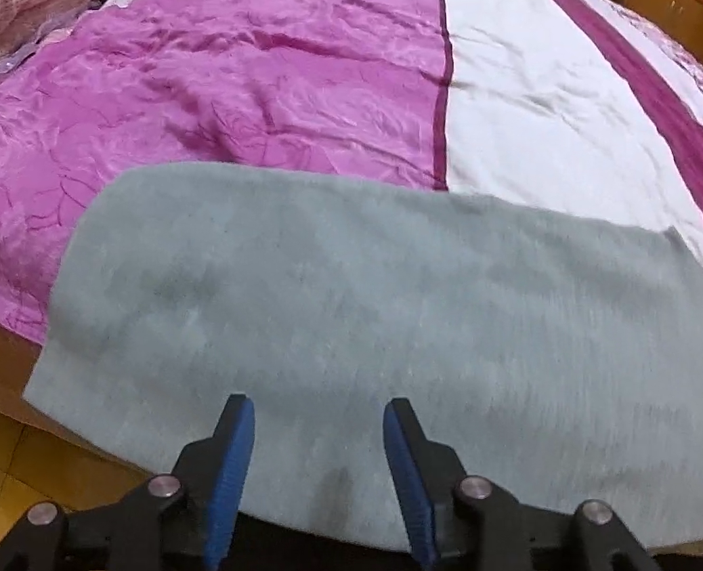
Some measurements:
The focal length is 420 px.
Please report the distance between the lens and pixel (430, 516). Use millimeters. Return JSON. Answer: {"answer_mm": 71}
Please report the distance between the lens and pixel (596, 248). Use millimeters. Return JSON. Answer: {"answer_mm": 221}
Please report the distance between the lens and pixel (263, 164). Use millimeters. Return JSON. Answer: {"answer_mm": 217}
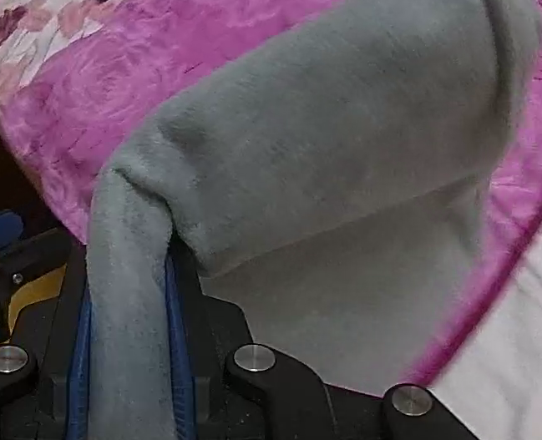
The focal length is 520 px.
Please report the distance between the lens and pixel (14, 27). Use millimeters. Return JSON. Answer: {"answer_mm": 449}
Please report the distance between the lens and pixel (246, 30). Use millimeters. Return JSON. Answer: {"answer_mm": 362}
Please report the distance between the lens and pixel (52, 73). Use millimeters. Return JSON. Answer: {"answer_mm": 373}
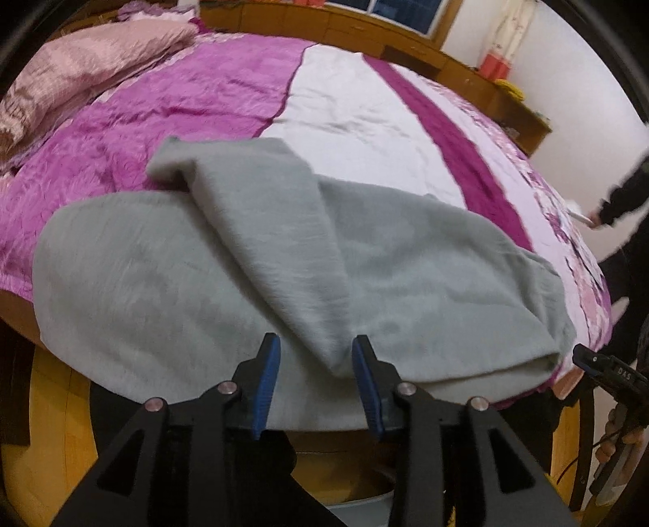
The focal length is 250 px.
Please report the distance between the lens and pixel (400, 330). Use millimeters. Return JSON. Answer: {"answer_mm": 168}
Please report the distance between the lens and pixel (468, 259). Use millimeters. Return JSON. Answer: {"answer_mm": 222}
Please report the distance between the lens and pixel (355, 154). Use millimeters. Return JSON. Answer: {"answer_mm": 285}
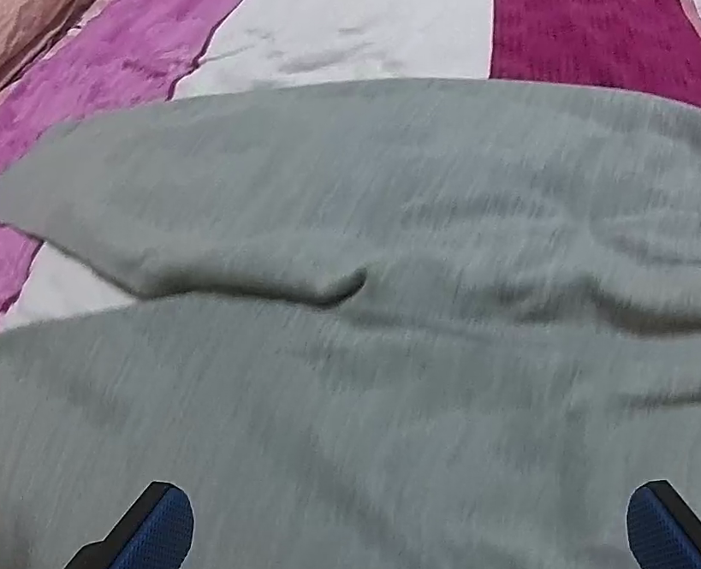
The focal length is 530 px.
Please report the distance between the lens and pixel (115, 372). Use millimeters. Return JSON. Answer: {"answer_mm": 227}
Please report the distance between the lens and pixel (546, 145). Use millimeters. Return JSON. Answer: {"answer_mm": 258}
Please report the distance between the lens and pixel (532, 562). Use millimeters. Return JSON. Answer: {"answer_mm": 142}
